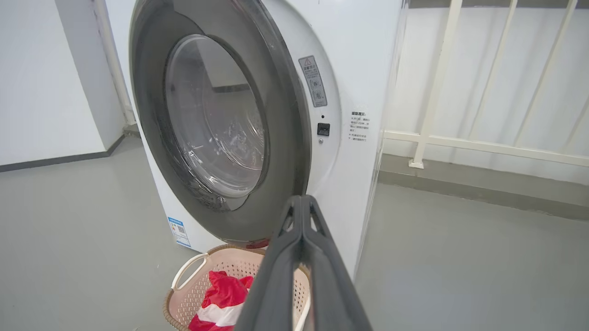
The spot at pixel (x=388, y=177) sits 1030 millimetres from the camera.
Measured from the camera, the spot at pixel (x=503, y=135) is 941 millimetres away.
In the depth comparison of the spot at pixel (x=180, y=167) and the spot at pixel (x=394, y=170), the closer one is the spot at pixel (x=180, y=167).
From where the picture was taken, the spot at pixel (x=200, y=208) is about 523 millimetres away.
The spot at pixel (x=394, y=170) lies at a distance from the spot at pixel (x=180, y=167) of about 883 millimetres.
